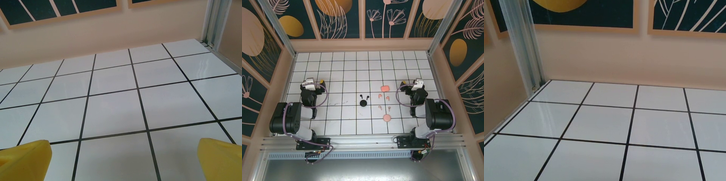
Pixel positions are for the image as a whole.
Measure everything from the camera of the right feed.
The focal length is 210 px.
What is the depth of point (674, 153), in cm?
28.8
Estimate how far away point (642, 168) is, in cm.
26.5
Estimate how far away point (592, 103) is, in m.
0.395
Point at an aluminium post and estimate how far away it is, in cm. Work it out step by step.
Position in the image: (520, 38)
Endpoints: (512, 44), (535, 37)
Size in the image = sqrt((535 - 512)^2 + (44 - 37)^2) = 24 px
Real size ≈ 5.1 cm
Distance = focal length * real size / size in the image = 210 * 5.1 / 24 = 44.6 cm
